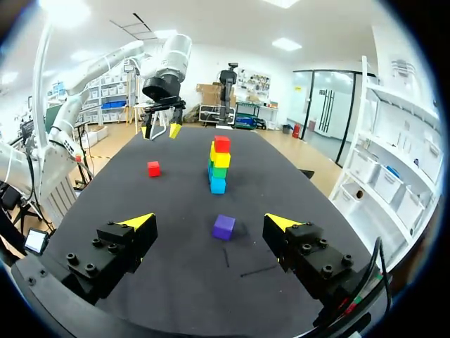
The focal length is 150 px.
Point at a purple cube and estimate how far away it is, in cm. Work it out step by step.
Position in the image: (223, 224)
Opposite edges: (214, 225), (232, 230)
Span in pixels = sqrt((232 - 214)^2 + (230 - 225)^2) = 19 px
Actual span ≈ 2.9 cm
Distance from the camera = focal length * actual span / span in pixels = 150 * 2.9 / 19 = 22.9 cm
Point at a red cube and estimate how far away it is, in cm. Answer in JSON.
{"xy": [222, 144], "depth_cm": 31.7}
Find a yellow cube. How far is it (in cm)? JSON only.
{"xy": [222, 158], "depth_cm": 32.1}
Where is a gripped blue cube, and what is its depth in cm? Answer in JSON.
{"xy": [218, 184], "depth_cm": 33.4}
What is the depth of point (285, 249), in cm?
7.2
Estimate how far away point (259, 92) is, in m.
4.30
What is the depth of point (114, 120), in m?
3.94
